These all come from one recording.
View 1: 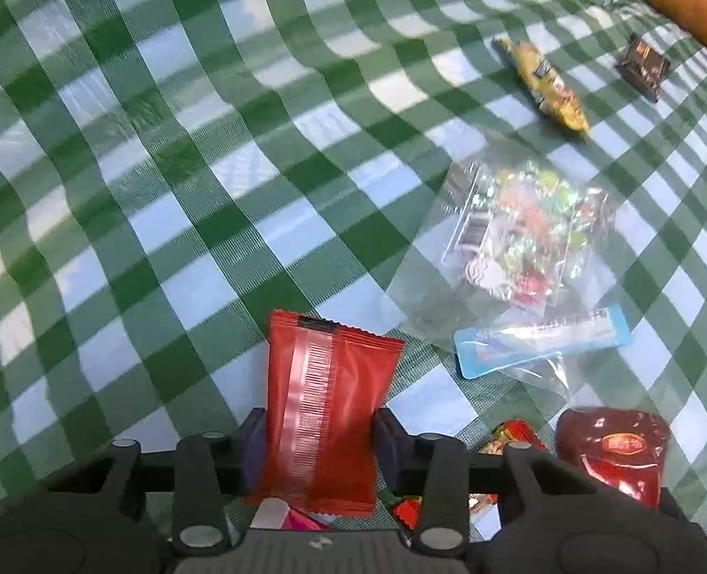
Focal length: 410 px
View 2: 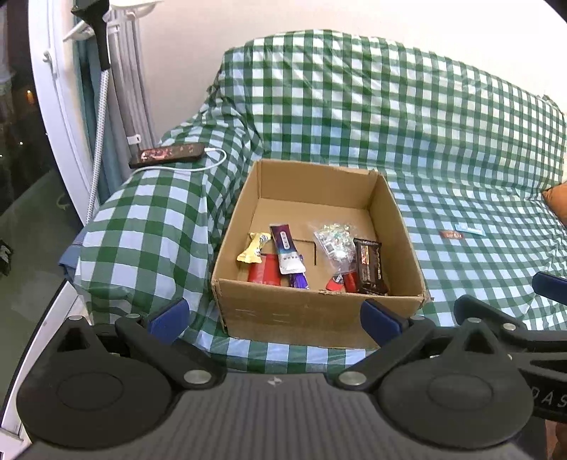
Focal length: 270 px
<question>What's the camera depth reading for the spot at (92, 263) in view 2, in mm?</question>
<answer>282 mm</answer>
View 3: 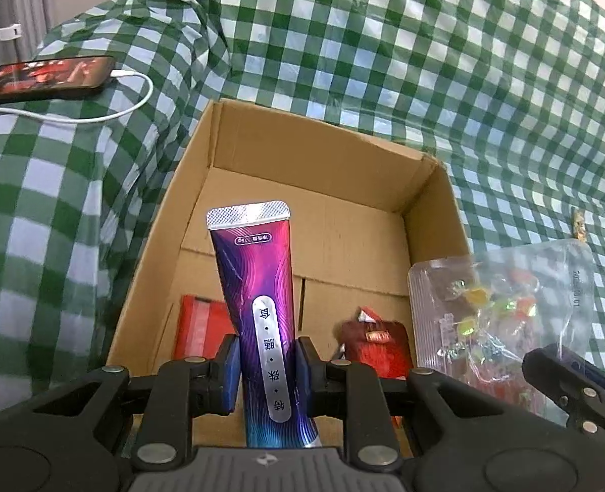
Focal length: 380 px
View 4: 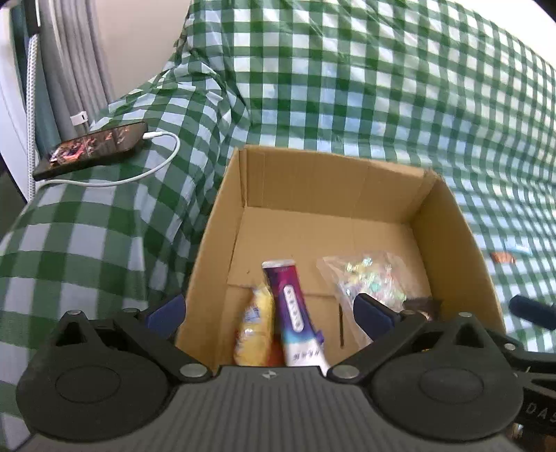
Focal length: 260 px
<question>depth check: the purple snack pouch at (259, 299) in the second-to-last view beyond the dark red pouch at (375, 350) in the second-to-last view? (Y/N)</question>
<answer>N</answer>
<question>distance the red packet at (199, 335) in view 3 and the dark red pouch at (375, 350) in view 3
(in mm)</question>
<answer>170 mm</answer>
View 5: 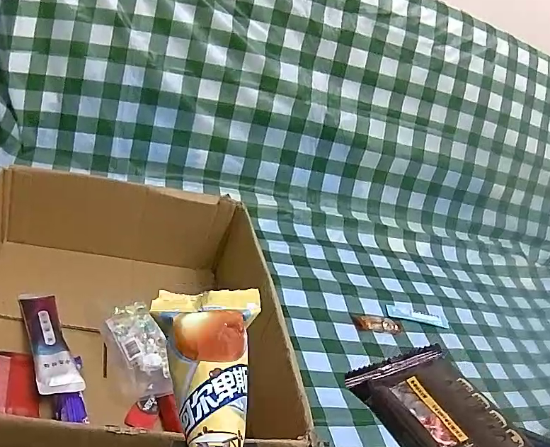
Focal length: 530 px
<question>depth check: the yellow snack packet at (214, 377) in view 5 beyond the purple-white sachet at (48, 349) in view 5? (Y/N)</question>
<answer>N</answer>
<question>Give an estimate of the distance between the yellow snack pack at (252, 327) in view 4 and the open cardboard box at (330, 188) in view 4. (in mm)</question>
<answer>210 mm</answer>
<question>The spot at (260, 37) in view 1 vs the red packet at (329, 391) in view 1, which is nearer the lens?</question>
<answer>the red packet at (329, 391) in view 1</answer>
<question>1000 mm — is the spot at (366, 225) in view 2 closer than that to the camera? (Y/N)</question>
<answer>Y</answer>
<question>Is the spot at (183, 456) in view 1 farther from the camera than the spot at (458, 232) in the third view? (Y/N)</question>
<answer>N</answer>
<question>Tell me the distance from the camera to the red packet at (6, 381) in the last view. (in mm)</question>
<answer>398 mm</answer>
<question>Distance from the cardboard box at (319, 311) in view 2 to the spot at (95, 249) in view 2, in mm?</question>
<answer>313 mm</answer>
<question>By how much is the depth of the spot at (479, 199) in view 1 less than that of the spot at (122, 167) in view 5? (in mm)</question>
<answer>608 mm</answer>
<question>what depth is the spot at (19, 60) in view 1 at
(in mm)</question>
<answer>147 mm</answer>
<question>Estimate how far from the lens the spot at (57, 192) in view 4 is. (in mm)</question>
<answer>200 mm</answer>
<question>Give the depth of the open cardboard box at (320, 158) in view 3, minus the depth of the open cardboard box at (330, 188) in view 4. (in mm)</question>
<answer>101 mm</answer>
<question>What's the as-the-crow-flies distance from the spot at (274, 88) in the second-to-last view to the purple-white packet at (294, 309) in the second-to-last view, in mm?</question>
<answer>444 mm</answer>
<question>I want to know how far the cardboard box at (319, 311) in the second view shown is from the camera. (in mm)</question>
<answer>326 mm</answer>
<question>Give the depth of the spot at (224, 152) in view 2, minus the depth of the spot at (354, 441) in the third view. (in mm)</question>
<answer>542 mm</answer>
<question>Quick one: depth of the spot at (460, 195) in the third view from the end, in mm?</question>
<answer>607 mm</answer>
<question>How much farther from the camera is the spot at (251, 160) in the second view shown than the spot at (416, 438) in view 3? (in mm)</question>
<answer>696 mm</answer>
